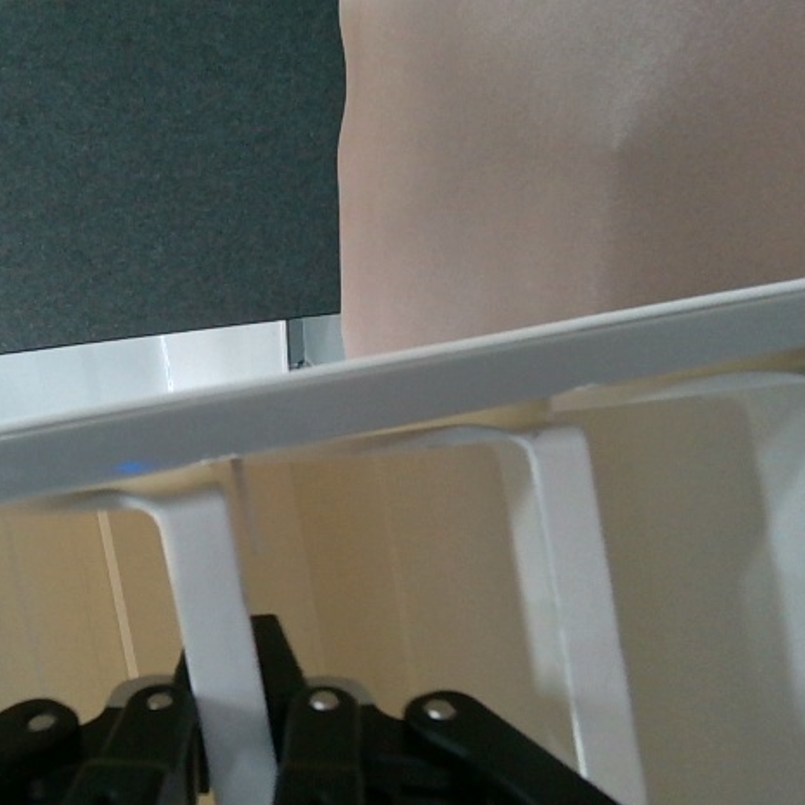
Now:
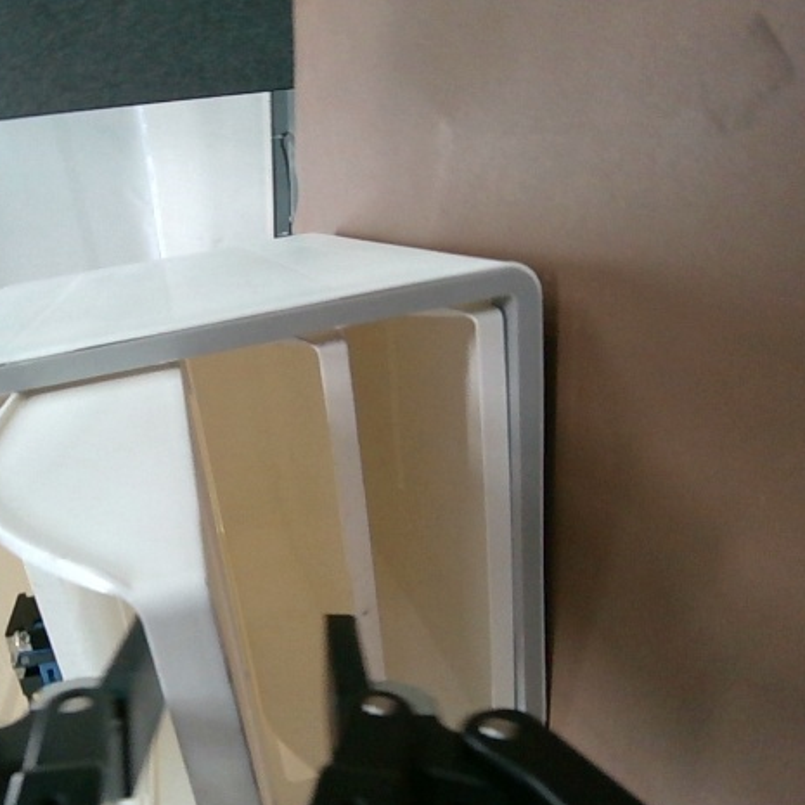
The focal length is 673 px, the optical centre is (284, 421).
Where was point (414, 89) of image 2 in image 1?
[537, 156]
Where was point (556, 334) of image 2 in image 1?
out of view
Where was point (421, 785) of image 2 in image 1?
on the gripper
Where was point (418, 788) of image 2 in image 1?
on the gripper
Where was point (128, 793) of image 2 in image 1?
on the gripper
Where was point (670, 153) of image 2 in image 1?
out of view
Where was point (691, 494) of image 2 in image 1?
out of view
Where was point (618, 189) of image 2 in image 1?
out of view
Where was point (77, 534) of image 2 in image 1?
out of view
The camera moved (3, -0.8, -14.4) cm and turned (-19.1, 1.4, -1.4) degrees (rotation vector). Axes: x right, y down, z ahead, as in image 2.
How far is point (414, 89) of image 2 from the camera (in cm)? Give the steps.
Same point in image 1: (537, 156)
Lens distortion: small
Without the rotation = (537, 156) rotated by (19.1, -1.4, 1.4) degrees = (583, -142)
Disparity in y = -142 − 89 = -231 px
Pixels from centre = -142 − 421 = -563 px
Depth = (focal length × move down − pixels from centre × move ahead) ÷ disparity = (673 × (-0.8) − (-563) × (-14.4)) ÷ (-231) = (-538.4 − 8107.2) ÷ (-231) = -8645.6 ÷ (-231) = 37.4 cm
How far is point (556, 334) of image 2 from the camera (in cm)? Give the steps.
Same point in image 1: out of view, so can't triangulate
Estimated depth ≈ 27.9 cm
